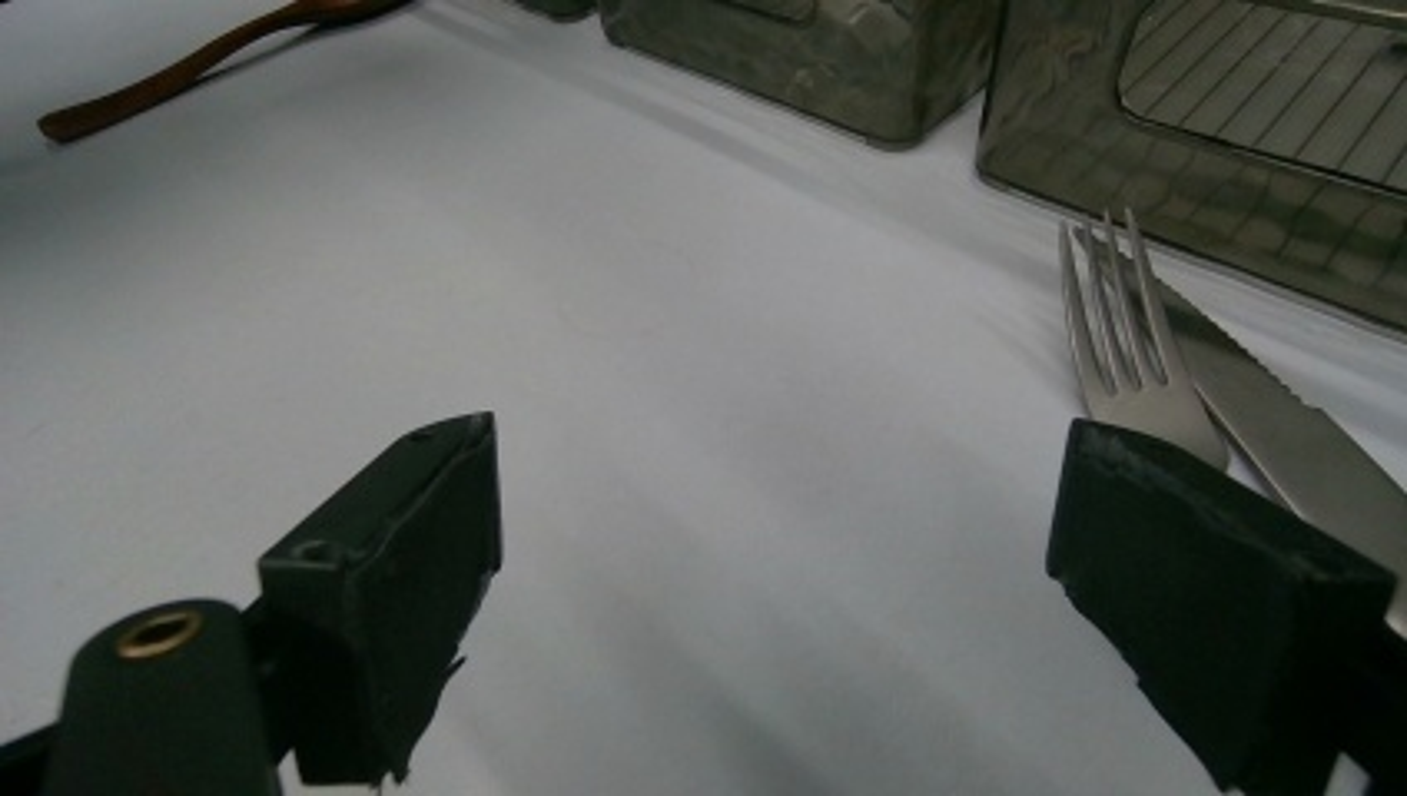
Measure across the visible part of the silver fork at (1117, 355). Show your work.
True span ≈ 2.3 cm
Opposite edges: (1079, 371), (1169, 335)
Apparent span = sqrt((1169 - 1079)^2 + (371 - 335)^2) = 97 px
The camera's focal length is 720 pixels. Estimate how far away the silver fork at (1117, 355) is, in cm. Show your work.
Distance from the camera = focal length * true span / apparent span = 720 * 2.3 / 97 = 17.1 cm
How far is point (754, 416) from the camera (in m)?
0.167
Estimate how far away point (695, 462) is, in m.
0.161
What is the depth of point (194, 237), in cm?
24.4
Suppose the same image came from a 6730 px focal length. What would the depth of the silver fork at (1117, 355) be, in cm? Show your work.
Distance from the camera = focal length * true span / apparent span = 6730 * 2.3 / 97 = 159.6 cm
